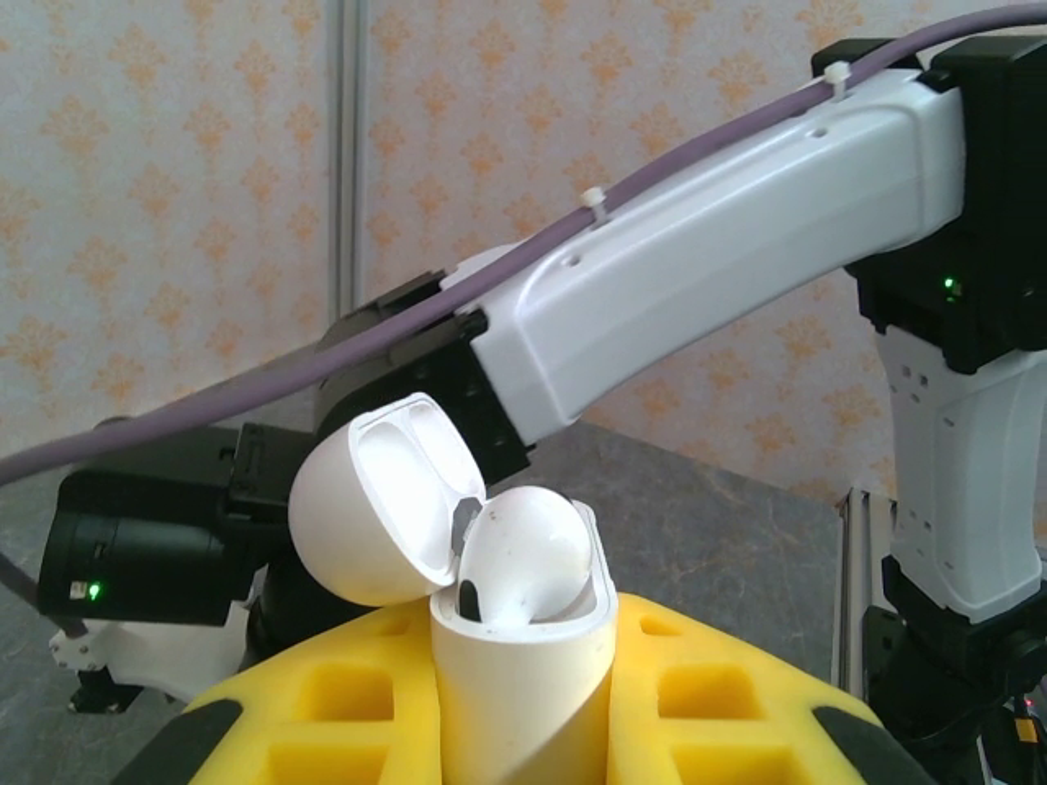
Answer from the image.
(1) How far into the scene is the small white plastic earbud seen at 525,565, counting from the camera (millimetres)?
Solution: 69 mm from the camera.
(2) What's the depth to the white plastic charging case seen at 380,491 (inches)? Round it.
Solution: Around 3 in.
